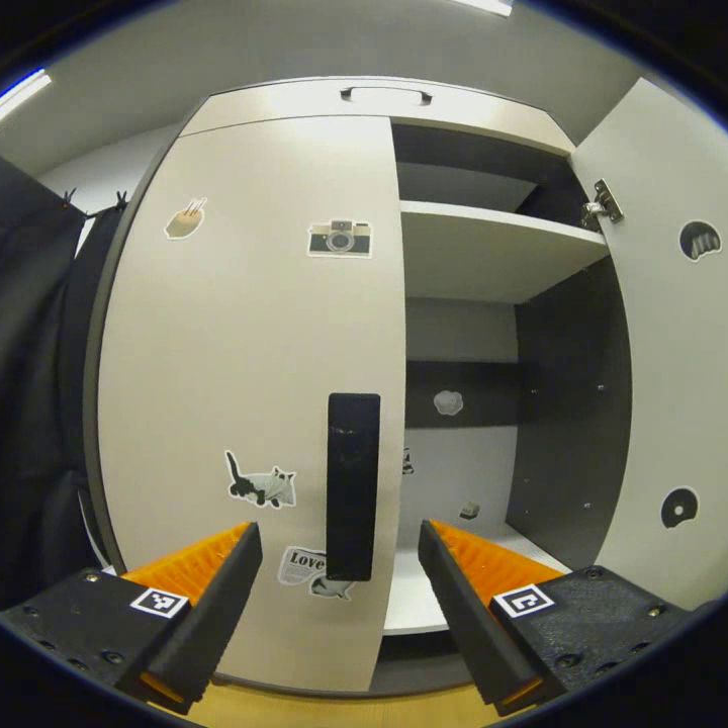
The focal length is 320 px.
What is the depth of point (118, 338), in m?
0.226
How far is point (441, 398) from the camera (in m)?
0.507
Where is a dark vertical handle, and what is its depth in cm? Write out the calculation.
Location: (351, 407)
Edge pixels: (326, 486), (376, 487)
Apparent size = sqrt((376 - 326)^2 + (487 - 486)^2) = 50 px
True size ≈ 2.8 cm
Depth = focal length * true size / apparent size = 320 * 2.8 / 50 = 17.9 cm
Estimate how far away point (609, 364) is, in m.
0.264
